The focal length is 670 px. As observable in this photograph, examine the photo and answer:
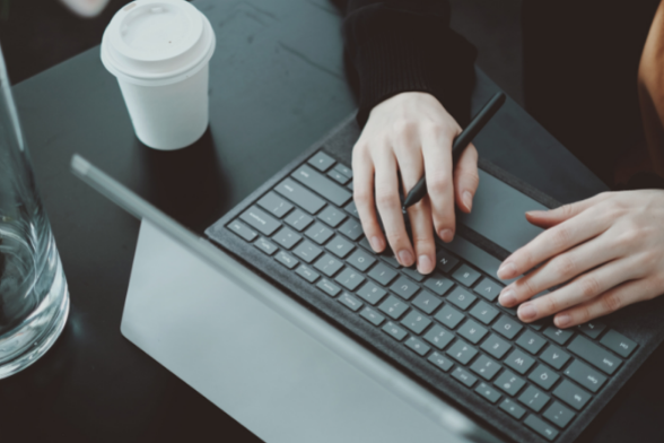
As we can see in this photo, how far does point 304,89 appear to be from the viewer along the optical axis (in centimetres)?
73

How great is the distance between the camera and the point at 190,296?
1.66ft

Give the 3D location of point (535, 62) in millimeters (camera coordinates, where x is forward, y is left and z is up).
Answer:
(934, -282, 220)

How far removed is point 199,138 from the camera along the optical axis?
679 mm

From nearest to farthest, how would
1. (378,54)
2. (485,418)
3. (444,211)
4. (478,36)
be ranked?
(485,418) < (444,211) < (378,54) < (478,36)

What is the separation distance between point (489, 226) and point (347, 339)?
27cm

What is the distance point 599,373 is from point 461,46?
40cm

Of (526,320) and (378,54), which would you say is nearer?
(526,320)

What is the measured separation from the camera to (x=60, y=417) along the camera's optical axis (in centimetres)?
51

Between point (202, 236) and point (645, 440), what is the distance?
0.40 m

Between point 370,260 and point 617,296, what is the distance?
0.70ft

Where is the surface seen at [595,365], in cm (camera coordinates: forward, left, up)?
(54, -21, -11)

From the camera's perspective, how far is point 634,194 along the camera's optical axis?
67 cm

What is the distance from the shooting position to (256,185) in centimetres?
65

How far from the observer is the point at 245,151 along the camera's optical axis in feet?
2.22

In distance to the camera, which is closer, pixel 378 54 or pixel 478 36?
pixel 378 54

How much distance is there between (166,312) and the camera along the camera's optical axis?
20.6 inches

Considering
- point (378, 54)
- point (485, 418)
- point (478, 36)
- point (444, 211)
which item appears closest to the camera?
point (485, 418)

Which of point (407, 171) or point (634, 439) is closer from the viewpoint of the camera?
point (634, 439)

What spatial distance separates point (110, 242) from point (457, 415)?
38cm

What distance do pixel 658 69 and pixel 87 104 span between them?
25.4 inches

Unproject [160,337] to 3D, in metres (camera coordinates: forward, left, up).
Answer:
(0.53, 0.14, -0.09)

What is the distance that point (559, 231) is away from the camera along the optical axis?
60cm
